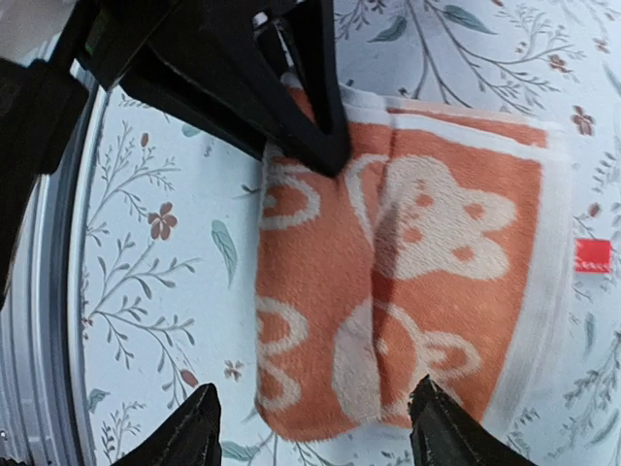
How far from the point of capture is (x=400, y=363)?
0.122 meters

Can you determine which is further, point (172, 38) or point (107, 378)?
point (107, 378)

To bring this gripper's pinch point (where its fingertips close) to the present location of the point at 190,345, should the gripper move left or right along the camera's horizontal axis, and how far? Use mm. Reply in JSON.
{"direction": "left", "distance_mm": 60}

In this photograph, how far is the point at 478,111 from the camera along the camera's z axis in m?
0.130

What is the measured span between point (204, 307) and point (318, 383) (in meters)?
0.071

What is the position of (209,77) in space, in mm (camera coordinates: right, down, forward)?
(-28, -42, 82)

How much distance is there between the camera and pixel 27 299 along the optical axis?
16.9 centimetres

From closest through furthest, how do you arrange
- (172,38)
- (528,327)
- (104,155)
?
(172,38) < (528,327) < (104,155)

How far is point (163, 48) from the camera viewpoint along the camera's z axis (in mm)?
74

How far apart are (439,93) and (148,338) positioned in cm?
19.0

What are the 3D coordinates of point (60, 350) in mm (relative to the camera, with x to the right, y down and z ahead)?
(-174, 83, 173)

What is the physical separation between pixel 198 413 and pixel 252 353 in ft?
0.222

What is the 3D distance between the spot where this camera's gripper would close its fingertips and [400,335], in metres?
0.046

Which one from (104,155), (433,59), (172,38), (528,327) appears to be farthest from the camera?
(104,155)

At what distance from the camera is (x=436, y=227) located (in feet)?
0.410

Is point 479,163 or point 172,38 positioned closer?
point 172,38

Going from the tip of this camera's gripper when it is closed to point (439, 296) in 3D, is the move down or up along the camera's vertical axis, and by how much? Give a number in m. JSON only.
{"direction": "up", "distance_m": 0.026}

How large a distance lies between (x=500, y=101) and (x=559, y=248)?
0.249 ft

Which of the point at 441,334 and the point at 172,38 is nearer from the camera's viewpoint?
the point at 172,38

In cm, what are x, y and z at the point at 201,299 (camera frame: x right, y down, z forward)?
(-5.2, 3.3, 14.9)

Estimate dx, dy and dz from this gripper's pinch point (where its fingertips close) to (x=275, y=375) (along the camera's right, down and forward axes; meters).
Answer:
(-0.014, -0.004, 0.010)

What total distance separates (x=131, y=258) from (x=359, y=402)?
13.2 cm

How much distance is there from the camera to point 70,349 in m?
0.177

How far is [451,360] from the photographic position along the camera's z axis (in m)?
0.117

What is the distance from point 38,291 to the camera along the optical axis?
168mm

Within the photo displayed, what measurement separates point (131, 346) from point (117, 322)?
15 millimetres

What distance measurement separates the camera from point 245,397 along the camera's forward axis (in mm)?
141
